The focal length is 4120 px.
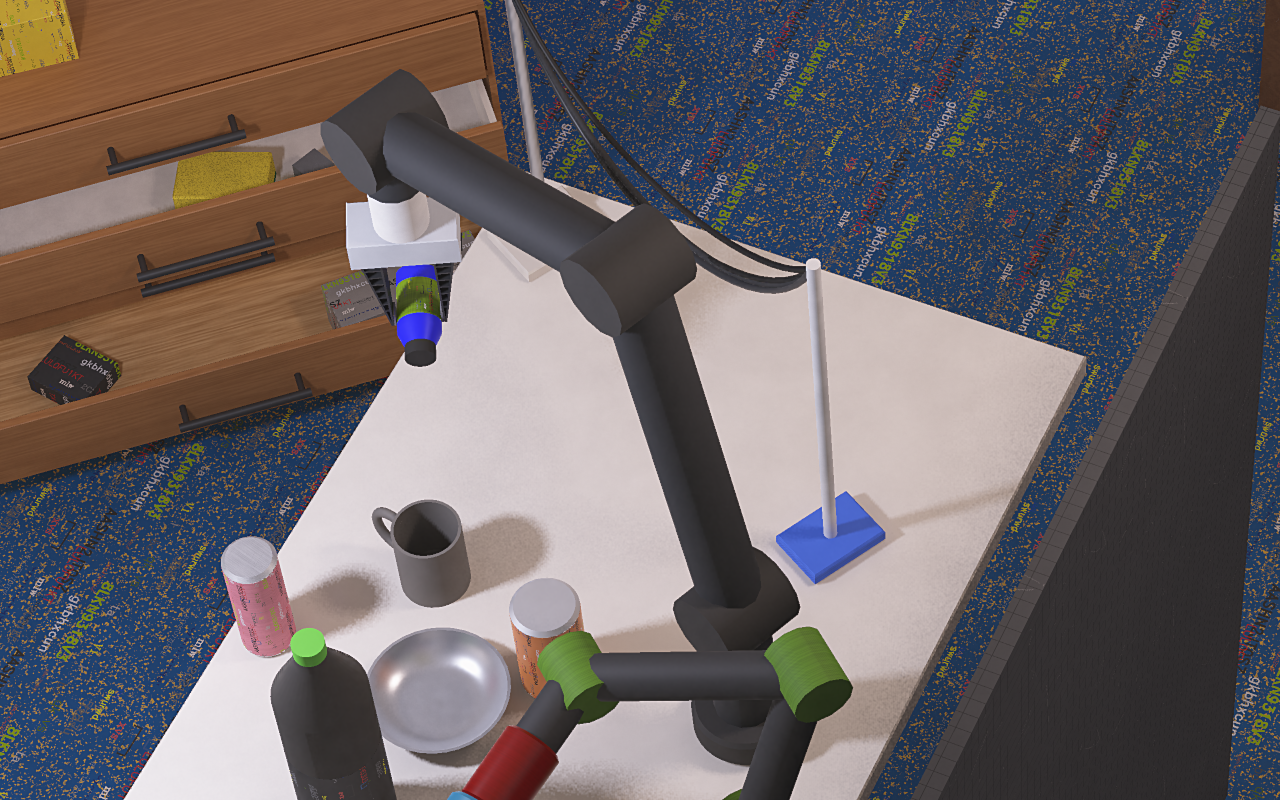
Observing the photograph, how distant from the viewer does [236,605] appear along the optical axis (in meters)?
3.870

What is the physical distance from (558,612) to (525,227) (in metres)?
0.471

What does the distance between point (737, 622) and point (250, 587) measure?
0.483 meters

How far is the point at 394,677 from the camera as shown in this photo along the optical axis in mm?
3897

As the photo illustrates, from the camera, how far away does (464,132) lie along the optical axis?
4.691 metres

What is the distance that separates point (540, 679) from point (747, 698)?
368 millimetres

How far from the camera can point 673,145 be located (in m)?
5.239

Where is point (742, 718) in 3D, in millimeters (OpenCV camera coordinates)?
(94, 293, 3794)

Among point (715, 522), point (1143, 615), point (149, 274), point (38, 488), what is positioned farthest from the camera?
point (38, 488)

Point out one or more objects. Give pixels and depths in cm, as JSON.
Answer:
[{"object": "can", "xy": [258, 596], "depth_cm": 384.7}]

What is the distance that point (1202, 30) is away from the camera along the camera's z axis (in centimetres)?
528.7

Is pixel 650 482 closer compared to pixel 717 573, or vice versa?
pixel 717 573

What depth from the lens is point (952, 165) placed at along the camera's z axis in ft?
17.014

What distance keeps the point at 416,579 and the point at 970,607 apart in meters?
1.061

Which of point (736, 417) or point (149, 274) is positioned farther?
point (149, 274)

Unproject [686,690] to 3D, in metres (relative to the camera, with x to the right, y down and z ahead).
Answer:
(0.040, 0.249, 3.541)

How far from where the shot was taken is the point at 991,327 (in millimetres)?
4103

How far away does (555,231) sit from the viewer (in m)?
3.445
